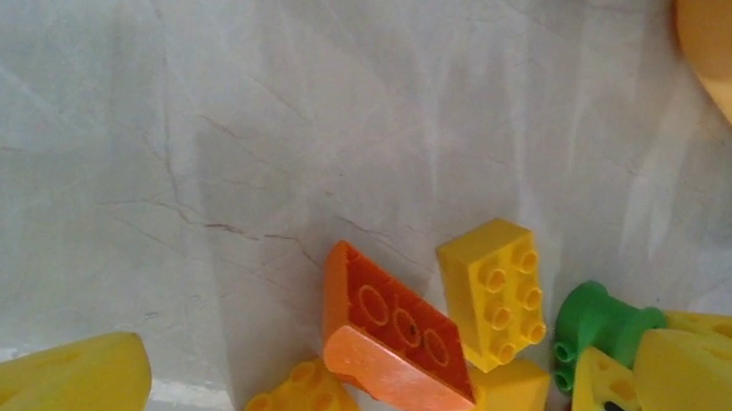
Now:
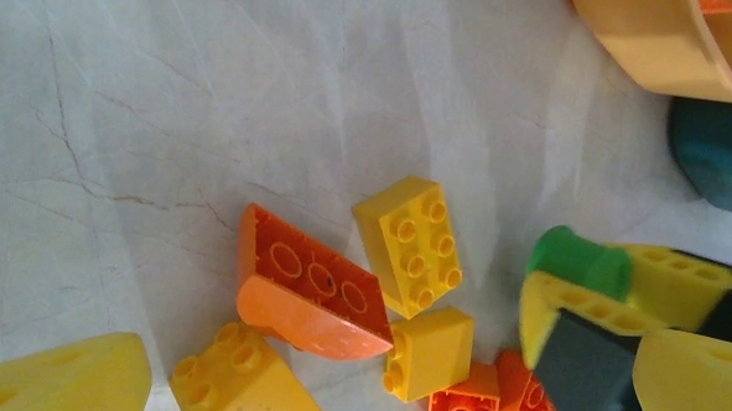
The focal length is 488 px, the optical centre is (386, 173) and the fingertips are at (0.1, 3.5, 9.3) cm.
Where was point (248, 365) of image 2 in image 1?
out of view
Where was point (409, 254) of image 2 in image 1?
[494, 304]
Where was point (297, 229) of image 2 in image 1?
[383, 270]
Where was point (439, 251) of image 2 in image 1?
[525, 304]
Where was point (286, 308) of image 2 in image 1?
[372, 359]
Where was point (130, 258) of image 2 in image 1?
[215, 287]
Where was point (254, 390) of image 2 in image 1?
out of view
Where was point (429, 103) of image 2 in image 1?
[523, 143]
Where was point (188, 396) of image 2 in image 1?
out of view
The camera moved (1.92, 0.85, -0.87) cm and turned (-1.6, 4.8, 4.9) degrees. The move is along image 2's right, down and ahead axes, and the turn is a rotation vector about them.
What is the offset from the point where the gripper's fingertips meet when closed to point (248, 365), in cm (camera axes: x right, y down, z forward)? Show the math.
Match in image 1: out of view, so can't triangulate
Depth ≈ 14.7 cm
Right of the camera = (x − centre x) × depth ÷ focal length = (248 − 386) × 14.7 ÷ 488 = -4.2 cm
Down from the camera = (y − centre y) × depth ÷ focal length = (365 − 173) × 14.7 ÷ 488 = 5.8 cm
Offset = (right, down, depth) − fingertips = (-4.2, 5.8, 14.7) − (0.1, 3.5, 9.3) = (-4.3, 2.3, 5.4) cm
Between the fingers? no
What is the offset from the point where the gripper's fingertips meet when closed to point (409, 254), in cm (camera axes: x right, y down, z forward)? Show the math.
Match in image 1: (494, 304)
Lens distortion: small
With the camera's turn undone = (494, 304) rotated by (1.6, -4.8, -4.9) degrees = (461, 280)
Parallax in x = 461 − 409 = 52 px
Pixels from centre = 461 − 386 = 75 px
Depth = (focal length × move right − pixels from centre × move ahead) ÷ parallax = (488 × 1.92 − 75 × (-0.87)) ÷ 52 = (936.96 − (-65.25)) ÷ 52 = 1002.21 ÷ 52 = 19.3 cm
Right of the camera = (x − centre x) × depth ÷ focal length = (409 − 386) × 19.3 ÷ 488 = 0.9 cm
Down from the camera = (y − centre y) × depth ÷ focal length = (254 − 173) × 19.3 ÷ 488 = 3.2 cm
Offset = (right, down, depth) − fingertips = (0.9, 3.2, 19.3) − (0.1, 3.5, 9.3) = (0.8, -0.3, 10.0) cm
Between the fingers? no
